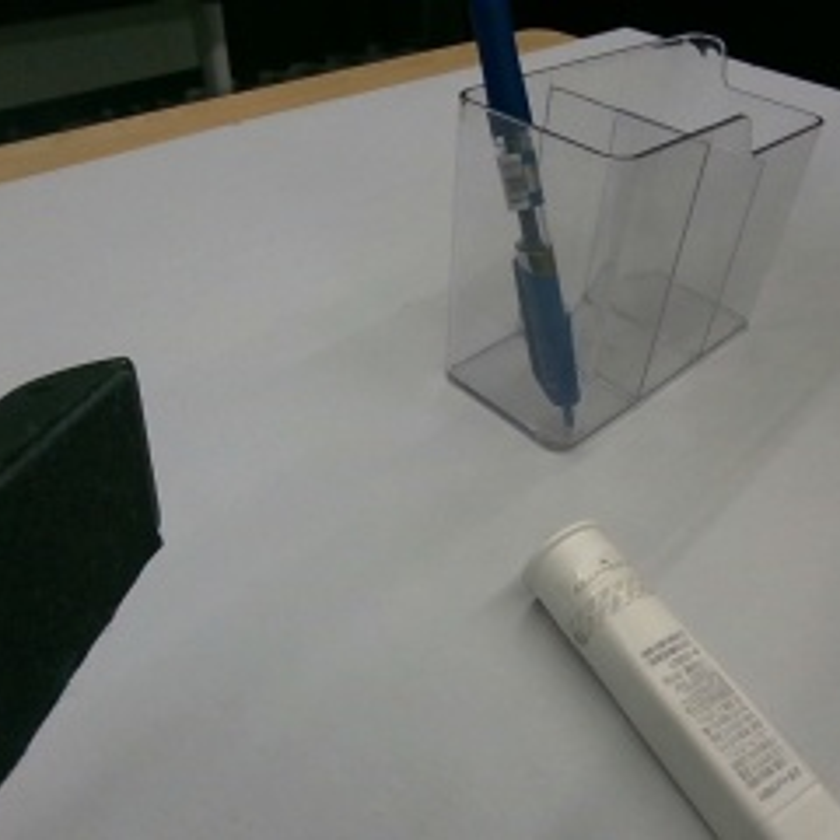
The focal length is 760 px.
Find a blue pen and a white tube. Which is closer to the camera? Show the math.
Blue pen: at (537, 278), depth ≈ 22.5 cm
White tube: at (757, 796), depth ≈ 15.4 cm
Compare the depths: 15.4 < 22.5
Closer: white tube
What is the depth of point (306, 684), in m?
0.189
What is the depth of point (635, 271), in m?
0.220
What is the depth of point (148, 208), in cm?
37.1
